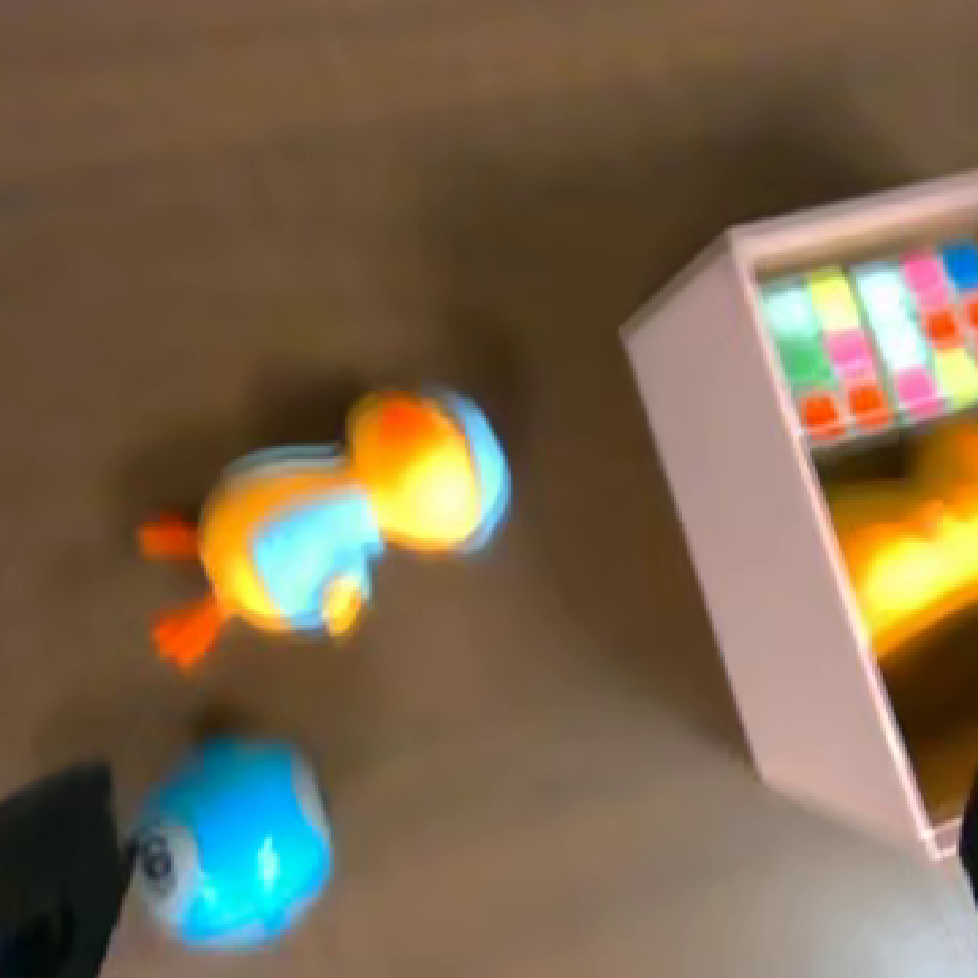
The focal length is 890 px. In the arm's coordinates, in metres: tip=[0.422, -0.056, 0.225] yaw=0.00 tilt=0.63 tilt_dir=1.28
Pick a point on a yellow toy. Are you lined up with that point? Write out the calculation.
Yellow toy: at (965, 531)
Where the gripper would land if lowered vertically: (417, 671)
Gap right in the picture ≈ 0.182 m
Gap up in the picture ≈ 0.052 m
Picture right, in the arm's axes = (cos(yaw), sin(yaw)) = (cos(0.00), sin(0.00)) = (1.000, 0.000)
Picture up, in the arm's axes = (-sin(yaw), cos(yaw)) = (0.000, 1.000)
Move = gap right · picture right + gap up · picture up = 0.182 · (1.000, 0.000) + 0.052 · (0.000, 1.000) = (0.182, 0.052) m
New position = tip + move = (0.422, -0.056) + (0.182, 0.052) = (0.604, -0.004) m
Distance to move = √(0.182² + 0.052²) = 0.189 m
Lined up (within 0.02 m)? 0.189 ≥ 0.02, so no
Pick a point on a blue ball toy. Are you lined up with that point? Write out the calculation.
Blue ball toy: at (234, 854)
Where the gripper would land if lowered vertically: (417, 671)
Gap right in the picture ≈ -0.054 m
Gap up in the picture ≈ -0.048 m
Picture right, in the arm's axes = (cos(yaw), sin(yaw)) = (cos(0.00), sin(0.00)) = (1.000, 0.000)
Picture up, in the arm's axes = (-sin(yaw), cos(yaw)) = (0.000, 1.000)
Move = gap right · picture right + gap up · picture up = -0.054 · (1.000, 0.000) + (-0.048) · (0.000, 1.000) = (-0.054, -0.048) m
New position = tip + move = (0.422, -0.056) + (-0.054, -0.048) = (0.368, -0.104) m
Distance to move = √((-0.054)² + (-0.048)²) = 0.072 m
Lined up (within 0.02 m)? 0.072 ≥ 0.02, so no
